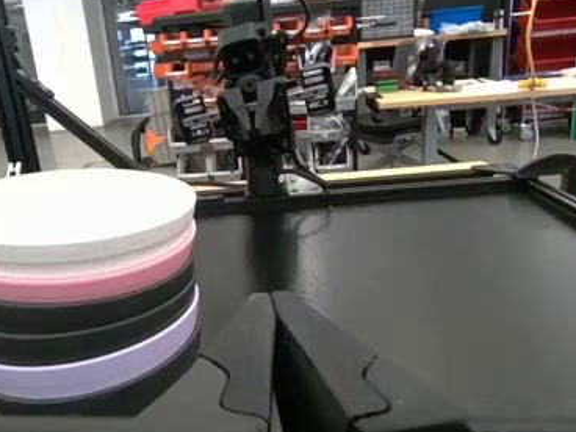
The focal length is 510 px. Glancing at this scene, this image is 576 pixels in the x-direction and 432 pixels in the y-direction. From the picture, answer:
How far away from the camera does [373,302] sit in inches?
19.01

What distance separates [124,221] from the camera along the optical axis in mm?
257

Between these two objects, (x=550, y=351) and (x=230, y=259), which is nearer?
(x=550, y=351)

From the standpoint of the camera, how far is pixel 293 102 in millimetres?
603

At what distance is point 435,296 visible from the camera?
1.604 feet

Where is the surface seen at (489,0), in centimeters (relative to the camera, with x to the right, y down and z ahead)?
(141.8, -154.1, 386.0)

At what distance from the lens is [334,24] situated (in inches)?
92.76

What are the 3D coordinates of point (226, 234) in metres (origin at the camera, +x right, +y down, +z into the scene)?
(-0.086, 0.024, 0.683)

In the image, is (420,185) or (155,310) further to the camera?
(420,185)

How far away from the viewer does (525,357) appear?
0.392m

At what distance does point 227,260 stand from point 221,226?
125 millimetres

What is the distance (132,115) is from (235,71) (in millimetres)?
4970

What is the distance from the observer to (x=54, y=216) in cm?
26.0

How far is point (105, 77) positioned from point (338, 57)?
3.554 m

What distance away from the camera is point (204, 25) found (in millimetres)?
2284

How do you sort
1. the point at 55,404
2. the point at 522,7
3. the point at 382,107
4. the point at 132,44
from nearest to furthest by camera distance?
the point at 55,404 → the point at 382,107 → the point at 522,7 → the point at 132,44

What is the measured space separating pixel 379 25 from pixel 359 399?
3.550m

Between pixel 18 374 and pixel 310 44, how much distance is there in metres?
2.261

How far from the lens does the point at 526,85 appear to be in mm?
2524

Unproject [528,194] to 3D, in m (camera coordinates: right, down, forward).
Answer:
(0.323, -0.028, 0.739)

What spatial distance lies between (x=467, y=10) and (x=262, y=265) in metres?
3.779

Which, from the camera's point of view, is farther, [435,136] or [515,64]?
[515,64]

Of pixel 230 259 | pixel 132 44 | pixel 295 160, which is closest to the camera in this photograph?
pixel 230 259
